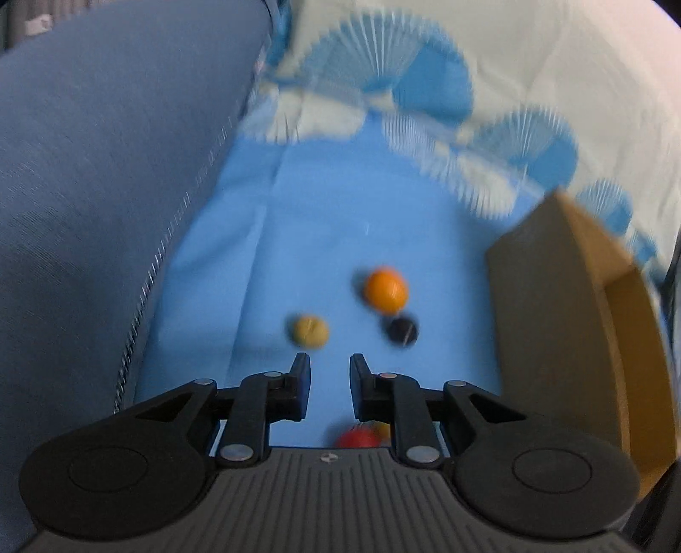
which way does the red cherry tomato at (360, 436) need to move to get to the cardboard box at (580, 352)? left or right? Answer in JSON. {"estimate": "right"}
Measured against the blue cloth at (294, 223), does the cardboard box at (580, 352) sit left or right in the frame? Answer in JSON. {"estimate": "right"}
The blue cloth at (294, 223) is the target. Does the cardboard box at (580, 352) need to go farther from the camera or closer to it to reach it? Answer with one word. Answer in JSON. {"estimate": "farther"}
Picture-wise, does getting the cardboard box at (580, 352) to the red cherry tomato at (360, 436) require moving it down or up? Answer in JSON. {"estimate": "down"}
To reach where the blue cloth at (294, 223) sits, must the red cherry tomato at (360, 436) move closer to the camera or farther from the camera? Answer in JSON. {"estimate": "farther"}
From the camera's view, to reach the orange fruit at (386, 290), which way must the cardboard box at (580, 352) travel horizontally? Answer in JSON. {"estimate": "left"}
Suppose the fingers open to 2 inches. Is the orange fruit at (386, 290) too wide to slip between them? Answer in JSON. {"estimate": false}
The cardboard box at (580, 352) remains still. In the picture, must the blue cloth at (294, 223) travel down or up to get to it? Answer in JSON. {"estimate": "down"}
